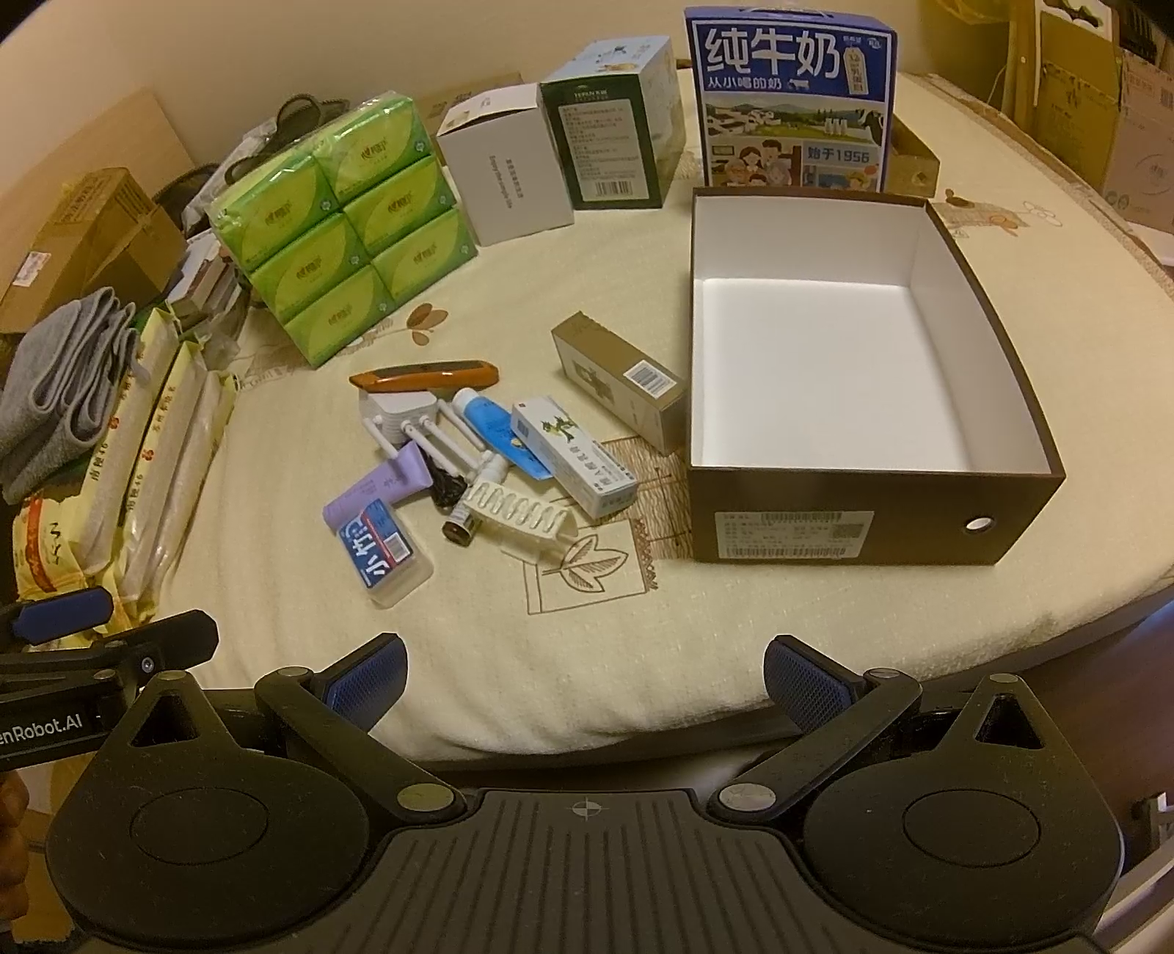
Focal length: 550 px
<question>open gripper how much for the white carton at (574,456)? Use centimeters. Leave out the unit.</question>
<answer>4.4</answer>
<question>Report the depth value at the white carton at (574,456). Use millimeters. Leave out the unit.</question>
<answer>426</answer>
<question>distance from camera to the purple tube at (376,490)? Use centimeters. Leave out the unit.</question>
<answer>46.8</answer>
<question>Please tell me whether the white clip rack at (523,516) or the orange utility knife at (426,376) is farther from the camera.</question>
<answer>orange utility knife</answer>
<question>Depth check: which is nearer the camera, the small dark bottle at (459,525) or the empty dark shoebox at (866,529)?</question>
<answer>empty dark shoebox</answer>
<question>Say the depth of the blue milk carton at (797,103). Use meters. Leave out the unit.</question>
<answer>0.447</answer>
